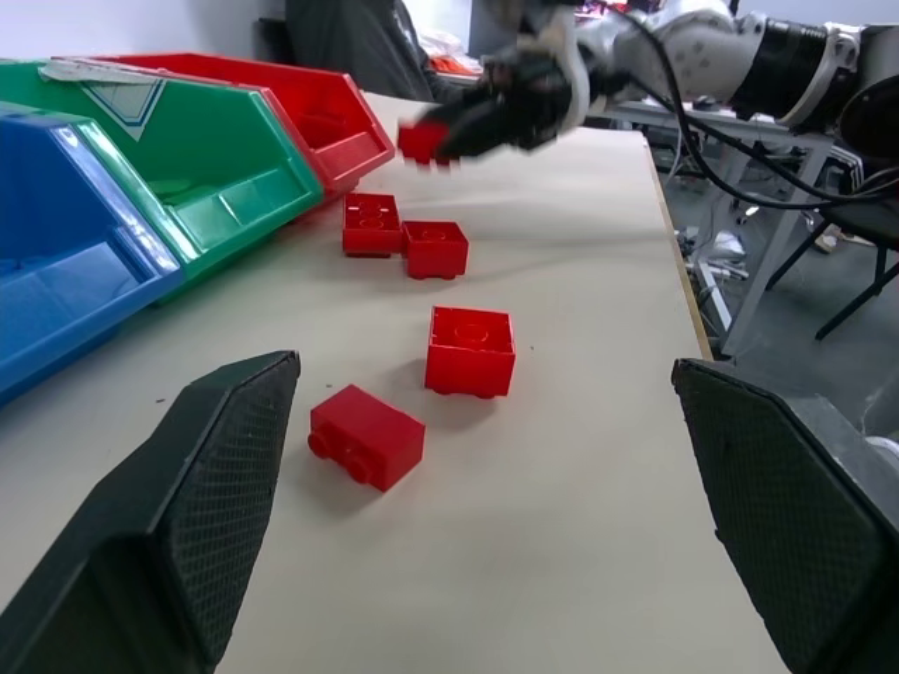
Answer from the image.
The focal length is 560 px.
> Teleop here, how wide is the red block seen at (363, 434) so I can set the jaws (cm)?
2.4 centimeters
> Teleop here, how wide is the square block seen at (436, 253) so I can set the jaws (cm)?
3.4 centimeters
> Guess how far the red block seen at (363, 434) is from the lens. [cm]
16.9 centimeters
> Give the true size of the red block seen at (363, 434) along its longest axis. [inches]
1.4 inches
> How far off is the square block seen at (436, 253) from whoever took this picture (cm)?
29.4 centimeters
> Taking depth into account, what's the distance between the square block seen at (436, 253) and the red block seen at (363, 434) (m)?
0.148 meters
